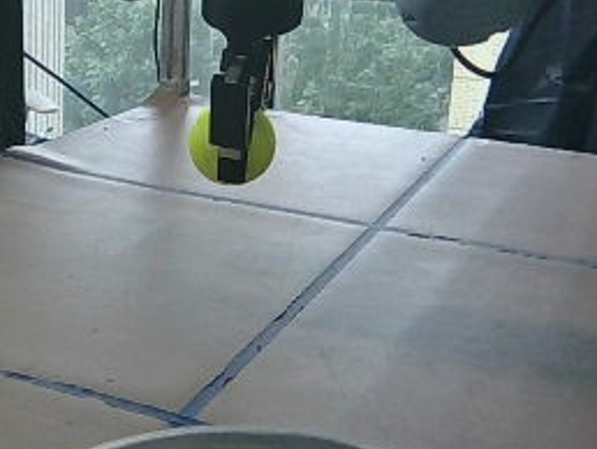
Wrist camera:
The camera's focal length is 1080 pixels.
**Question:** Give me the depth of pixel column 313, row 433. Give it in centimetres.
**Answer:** 57.2

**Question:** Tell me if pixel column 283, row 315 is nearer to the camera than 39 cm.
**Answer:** nope

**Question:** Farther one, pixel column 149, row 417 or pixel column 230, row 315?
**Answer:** pixel column 230, row 315

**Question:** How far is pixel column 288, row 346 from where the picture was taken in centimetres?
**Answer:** 71.5

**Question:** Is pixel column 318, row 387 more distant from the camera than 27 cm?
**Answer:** yep

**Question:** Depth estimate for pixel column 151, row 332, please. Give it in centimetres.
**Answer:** 71.5

